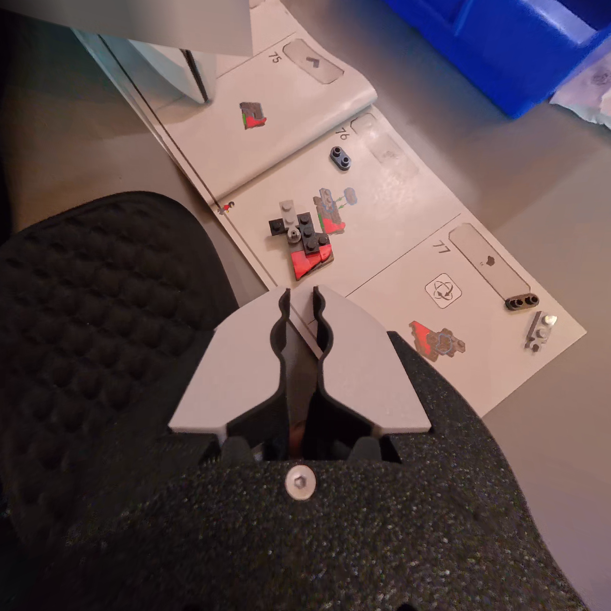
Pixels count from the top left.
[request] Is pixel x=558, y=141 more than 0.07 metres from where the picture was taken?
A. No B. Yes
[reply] B
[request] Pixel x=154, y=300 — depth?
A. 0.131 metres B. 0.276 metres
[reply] A
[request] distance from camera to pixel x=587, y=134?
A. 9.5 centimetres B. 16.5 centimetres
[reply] B
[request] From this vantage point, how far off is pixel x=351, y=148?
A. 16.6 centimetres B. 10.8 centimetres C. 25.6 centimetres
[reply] A
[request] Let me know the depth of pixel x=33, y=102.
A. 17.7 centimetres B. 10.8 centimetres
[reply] A
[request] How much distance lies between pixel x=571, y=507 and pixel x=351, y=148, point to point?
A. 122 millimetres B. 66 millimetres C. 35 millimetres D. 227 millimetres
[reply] D
